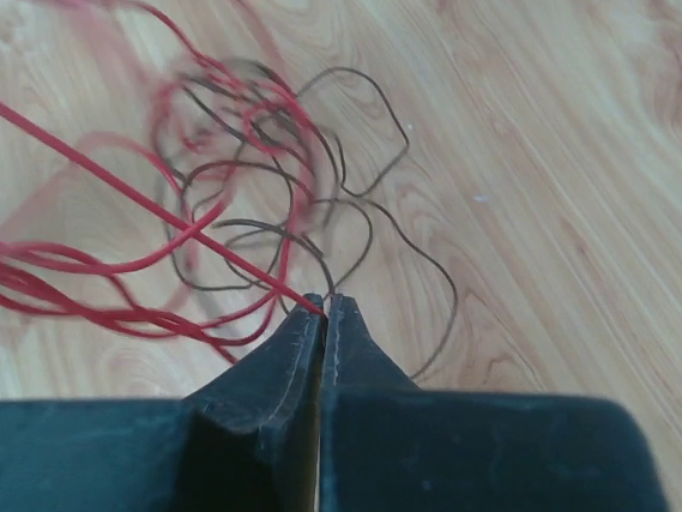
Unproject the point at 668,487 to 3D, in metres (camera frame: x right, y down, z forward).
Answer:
(0.165, 0.116, 0.257)

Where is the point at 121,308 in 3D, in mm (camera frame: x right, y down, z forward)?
(-141, 34, 331)

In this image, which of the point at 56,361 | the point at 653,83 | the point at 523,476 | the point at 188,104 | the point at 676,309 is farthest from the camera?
the point at 188,104

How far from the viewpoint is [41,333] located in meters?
0.337

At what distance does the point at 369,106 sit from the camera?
334mm

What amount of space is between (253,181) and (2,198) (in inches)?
7.42

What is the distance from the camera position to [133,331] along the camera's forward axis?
0.326 m

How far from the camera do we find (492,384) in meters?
0.283

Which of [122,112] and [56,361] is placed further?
[122,112]

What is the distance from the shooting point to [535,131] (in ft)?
1.021

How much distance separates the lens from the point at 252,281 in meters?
0.320

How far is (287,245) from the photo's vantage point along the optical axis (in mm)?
322

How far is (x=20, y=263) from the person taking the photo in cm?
35.2

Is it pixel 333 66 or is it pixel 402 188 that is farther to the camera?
pixel 333 66

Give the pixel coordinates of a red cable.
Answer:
(148, 202)

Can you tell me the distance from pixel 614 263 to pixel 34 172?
388mm

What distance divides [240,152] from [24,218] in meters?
0.162

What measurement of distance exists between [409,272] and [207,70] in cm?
20.4
